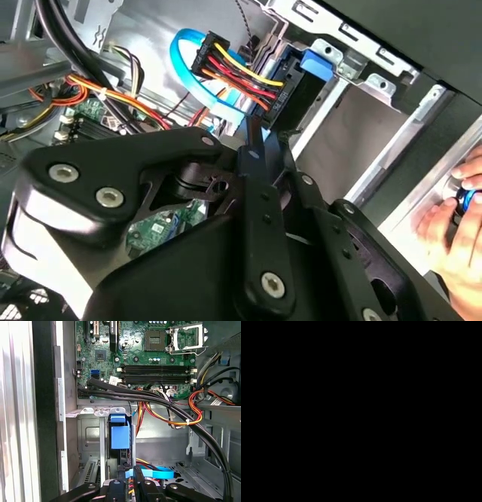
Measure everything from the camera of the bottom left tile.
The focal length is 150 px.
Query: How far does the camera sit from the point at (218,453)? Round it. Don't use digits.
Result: Twenty-one centimetres
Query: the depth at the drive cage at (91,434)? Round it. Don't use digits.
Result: Thirty-two centimetres
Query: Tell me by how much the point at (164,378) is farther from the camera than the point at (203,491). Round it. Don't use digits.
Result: Seven centimetres
